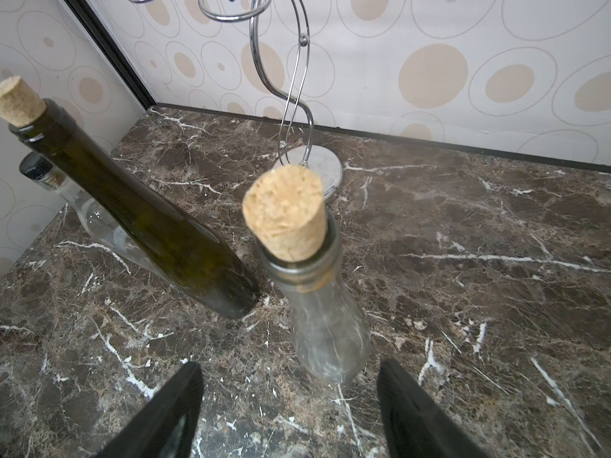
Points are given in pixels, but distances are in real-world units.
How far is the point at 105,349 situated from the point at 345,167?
1.703 feet

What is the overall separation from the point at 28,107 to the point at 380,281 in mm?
397

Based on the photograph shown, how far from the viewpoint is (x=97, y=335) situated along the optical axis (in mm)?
419

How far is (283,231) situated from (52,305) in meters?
0.635

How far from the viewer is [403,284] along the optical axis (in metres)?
0.389

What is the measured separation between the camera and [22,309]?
0.465 metres

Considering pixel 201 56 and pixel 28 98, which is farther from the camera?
pixel 201 56

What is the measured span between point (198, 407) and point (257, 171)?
0.486m

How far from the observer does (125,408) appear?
0.360m

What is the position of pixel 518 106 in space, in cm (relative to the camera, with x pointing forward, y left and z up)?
(43.4, -34.0, 18.4)

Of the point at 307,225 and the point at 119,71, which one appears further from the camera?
the point at 119,71

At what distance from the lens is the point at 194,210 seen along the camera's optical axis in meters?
0.516

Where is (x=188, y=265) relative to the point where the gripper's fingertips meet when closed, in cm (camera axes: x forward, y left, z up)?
(15.5, 11.3, 1.6)

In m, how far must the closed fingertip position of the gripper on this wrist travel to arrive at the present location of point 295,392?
0.291

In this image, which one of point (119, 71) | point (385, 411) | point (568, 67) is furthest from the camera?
point (119, 71)

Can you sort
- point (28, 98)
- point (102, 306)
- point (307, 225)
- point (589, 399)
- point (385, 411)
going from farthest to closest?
point (102, 306)
point (589, 399)
point (28, 98)
point (385, 411)
point (307, 225)

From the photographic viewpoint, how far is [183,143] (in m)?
0.623

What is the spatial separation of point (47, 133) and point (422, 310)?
417 millimetres

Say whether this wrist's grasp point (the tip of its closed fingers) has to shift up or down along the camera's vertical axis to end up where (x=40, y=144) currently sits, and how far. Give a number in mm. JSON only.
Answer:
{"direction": "up", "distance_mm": 96}

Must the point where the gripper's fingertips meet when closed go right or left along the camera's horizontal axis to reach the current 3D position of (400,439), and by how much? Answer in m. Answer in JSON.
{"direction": "right", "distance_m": 0.035}

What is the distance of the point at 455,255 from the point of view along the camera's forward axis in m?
0.398

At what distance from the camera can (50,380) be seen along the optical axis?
0.394 metres

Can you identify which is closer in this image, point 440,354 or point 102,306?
point 440,354

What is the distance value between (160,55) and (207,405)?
2.382ft

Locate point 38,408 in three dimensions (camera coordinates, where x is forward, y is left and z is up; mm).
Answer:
(376, 419, -263)

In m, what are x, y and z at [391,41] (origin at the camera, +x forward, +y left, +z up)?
(0.426, -0.138, 0.285)

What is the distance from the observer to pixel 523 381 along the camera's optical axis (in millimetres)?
318
